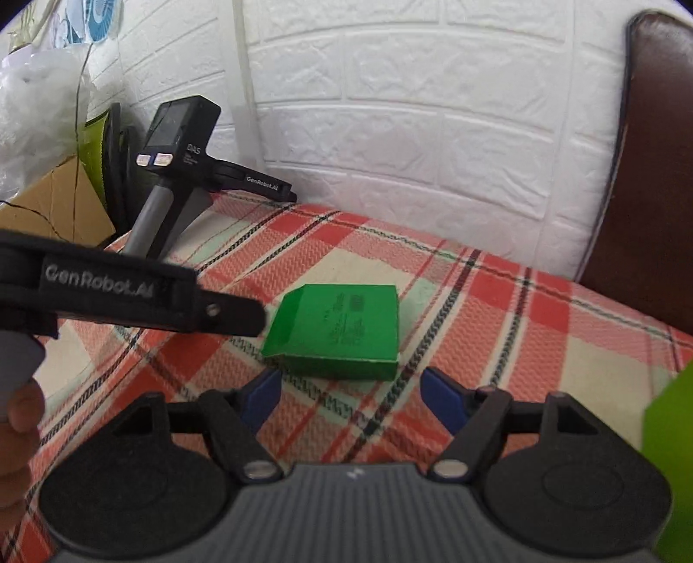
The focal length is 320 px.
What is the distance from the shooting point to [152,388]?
0.165 metres

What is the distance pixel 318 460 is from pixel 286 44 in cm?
34.4

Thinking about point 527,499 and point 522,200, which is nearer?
point 527,499

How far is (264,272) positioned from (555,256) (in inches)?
9.79

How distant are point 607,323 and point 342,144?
28.3 centimetres

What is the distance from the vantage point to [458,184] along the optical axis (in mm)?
258

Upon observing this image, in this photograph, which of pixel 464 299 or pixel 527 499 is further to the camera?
pixel 464 299

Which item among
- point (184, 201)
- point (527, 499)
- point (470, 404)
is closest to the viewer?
point (527, 499)

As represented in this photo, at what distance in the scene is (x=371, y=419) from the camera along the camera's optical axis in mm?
156

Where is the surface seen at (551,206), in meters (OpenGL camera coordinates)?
(0.162, 0.077, -0.224)

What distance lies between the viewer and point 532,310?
0.208 metres

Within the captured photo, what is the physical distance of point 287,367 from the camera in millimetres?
175

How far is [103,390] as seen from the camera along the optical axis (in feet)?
0.552

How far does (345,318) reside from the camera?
0.595ft

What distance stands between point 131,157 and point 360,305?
545 mm

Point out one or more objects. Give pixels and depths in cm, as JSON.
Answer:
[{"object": "plaid cloth", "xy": [497, 312], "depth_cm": 20.8}, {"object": "flat green box", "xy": [341, 328], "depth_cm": 17.6}]

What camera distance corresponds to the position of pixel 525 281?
0.232 m

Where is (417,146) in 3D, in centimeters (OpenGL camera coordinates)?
(5.4, 13.4, -25.4)
